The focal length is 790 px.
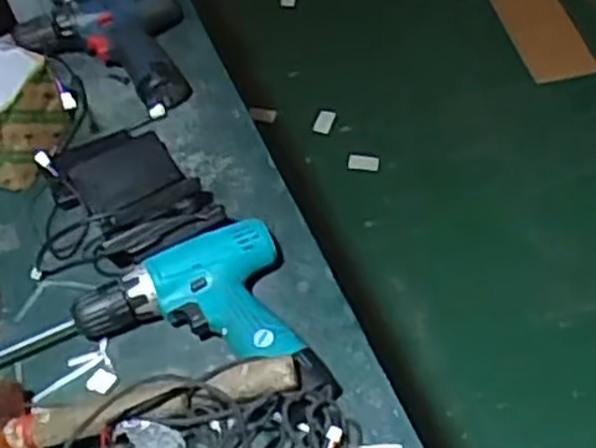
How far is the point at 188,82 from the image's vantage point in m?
0.855

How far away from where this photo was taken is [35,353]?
2.259 ft

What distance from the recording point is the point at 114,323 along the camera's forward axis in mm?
688

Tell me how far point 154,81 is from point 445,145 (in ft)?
3.537

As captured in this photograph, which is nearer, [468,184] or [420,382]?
[420,382]

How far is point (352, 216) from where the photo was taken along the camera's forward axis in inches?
64.07

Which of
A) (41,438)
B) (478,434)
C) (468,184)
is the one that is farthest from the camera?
(468,184)

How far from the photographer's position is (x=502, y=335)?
1.477 meters

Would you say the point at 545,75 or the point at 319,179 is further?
the point at 545,75

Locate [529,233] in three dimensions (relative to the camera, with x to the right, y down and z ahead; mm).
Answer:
(493, 21, 1655)

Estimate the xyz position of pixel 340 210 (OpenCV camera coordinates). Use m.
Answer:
(0.087, -0.028, 1.621)

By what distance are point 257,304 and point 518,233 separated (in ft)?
3.637

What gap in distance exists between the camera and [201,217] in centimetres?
70.6

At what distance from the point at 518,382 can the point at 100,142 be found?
3.108 feet

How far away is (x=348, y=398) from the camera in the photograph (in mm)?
656

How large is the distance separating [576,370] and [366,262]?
1.455ft

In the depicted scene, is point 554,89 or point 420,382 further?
point 554,89

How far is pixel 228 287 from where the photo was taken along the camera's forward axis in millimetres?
684

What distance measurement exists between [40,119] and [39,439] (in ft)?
1.046

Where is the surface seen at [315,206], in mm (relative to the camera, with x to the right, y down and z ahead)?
(36, -35, 1601)

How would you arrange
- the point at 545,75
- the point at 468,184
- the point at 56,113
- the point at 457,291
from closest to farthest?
1. the point at 56,113
2. the point at 457,291
3. the point at 468,184
4. the point at 545,75

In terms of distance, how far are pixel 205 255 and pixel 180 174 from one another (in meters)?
0.122

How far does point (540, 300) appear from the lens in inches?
59.96
